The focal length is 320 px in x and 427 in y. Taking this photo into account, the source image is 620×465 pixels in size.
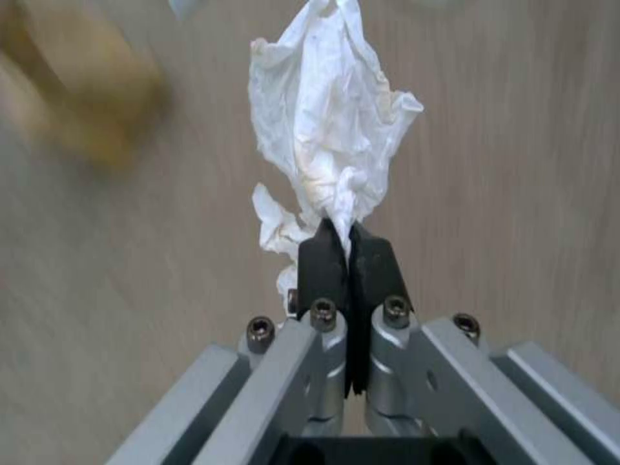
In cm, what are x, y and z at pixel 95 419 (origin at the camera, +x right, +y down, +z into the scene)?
(-15.8, 10.2, 23.1)

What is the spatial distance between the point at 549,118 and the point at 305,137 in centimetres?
21.9

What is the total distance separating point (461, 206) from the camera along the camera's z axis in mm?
231

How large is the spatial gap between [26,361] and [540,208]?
0.405 m

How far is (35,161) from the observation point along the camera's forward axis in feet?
1.072

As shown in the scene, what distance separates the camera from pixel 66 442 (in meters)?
0.229

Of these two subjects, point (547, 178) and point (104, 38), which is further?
point (104, 38)

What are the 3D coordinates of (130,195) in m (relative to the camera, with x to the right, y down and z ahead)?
(-0.167, -0.027, 0.290)

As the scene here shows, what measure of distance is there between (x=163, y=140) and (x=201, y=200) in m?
0.072

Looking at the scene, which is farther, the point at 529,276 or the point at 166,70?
the point at 166,70

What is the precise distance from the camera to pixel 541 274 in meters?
0.207

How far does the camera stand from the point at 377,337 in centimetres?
9.1

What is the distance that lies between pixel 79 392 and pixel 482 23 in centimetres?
40.4

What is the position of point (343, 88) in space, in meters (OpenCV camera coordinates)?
(0.013, -0.044, 0.127)

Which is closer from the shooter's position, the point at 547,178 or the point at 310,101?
the point at 310,101

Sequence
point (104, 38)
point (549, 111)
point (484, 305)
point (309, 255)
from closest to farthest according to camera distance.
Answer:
point (309, 255), point (484, 305), point (549, 111), point (104, 38)

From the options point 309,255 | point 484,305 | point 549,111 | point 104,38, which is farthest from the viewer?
point 104,38

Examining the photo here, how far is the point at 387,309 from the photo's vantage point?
9.1cm

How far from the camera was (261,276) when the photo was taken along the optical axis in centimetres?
24.3

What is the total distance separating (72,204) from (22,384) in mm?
121

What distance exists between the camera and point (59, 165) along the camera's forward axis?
31.8 centimetres

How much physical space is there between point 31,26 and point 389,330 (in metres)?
0.396

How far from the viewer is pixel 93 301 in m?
0.262
